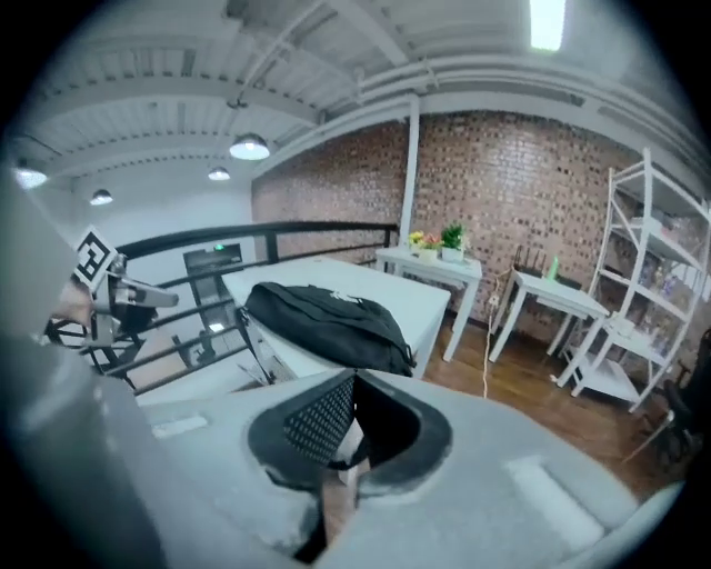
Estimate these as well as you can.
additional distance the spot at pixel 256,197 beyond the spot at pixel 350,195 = 2.2 m
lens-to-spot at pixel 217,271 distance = 0.8 m
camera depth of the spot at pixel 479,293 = 1.6 m
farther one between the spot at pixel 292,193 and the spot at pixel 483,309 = the spot at pixel 292,193
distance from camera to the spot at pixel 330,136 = 2.2 m
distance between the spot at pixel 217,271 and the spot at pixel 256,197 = 5.4 m
